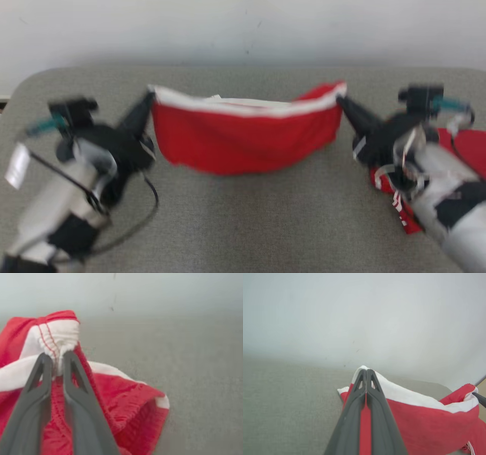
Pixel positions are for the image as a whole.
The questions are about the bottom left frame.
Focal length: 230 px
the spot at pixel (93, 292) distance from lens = 51.0 cm
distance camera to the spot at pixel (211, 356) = 28.6 cm
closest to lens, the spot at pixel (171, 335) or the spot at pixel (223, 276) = the spot at pixel (171, 335)
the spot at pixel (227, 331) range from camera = 31.0 cm
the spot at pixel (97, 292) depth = 50.8 cm
